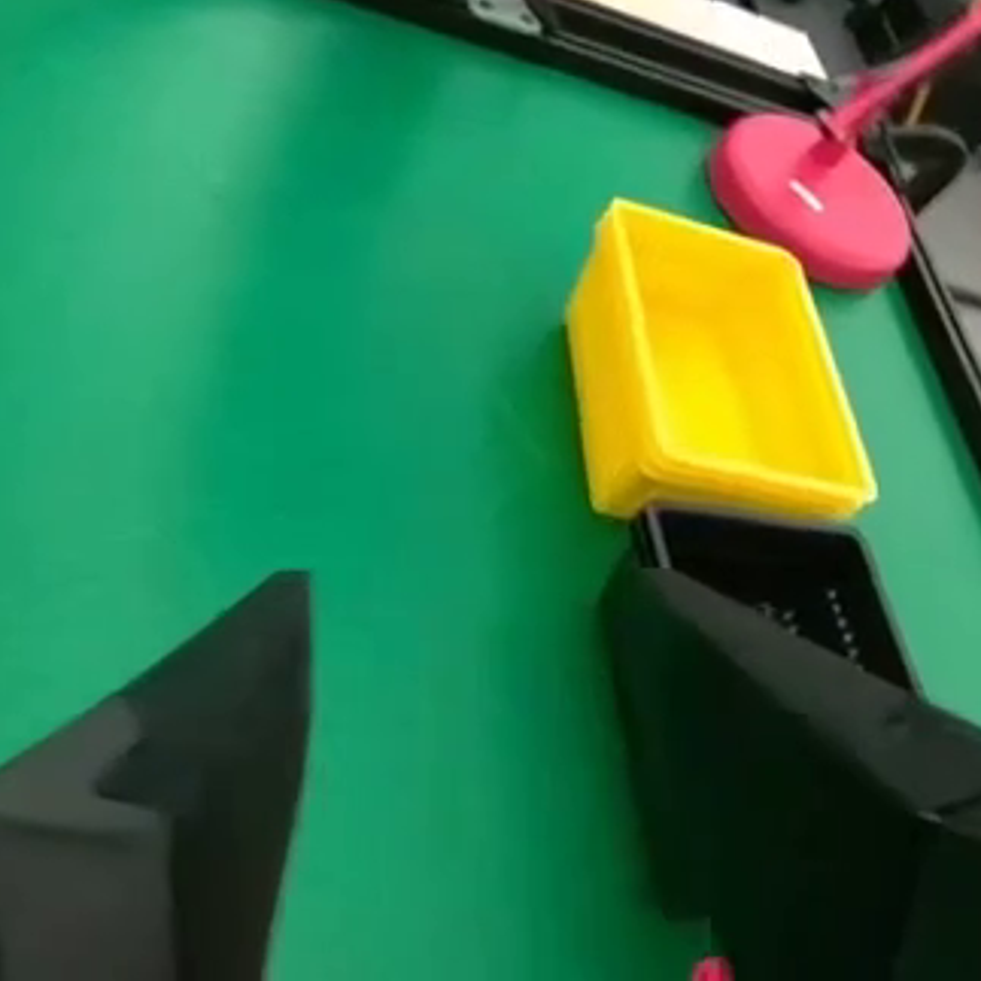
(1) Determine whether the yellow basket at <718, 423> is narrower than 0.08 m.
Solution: no
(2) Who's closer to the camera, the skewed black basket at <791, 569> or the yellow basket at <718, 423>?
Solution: Going with the skewed black basket.
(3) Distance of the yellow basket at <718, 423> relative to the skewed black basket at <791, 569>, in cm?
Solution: Roughly 9 cm in a straight line.
